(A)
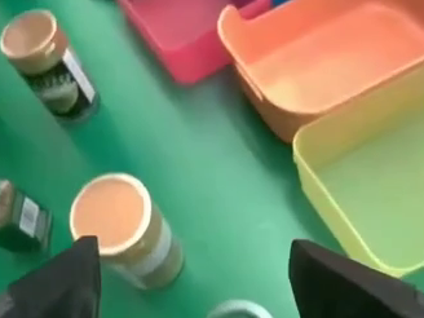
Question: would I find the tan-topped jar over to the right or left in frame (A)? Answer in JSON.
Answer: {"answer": "left"}

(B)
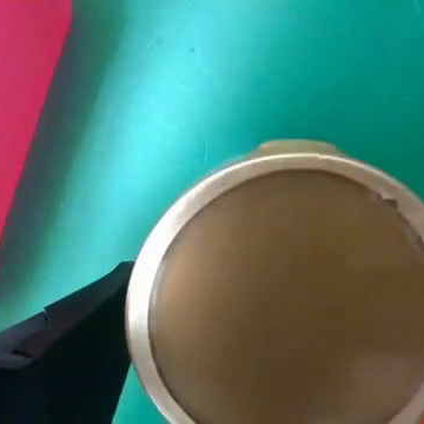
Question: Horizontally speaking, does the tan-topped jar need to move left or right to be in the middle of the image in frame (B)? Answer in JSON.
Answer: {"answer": "left"}

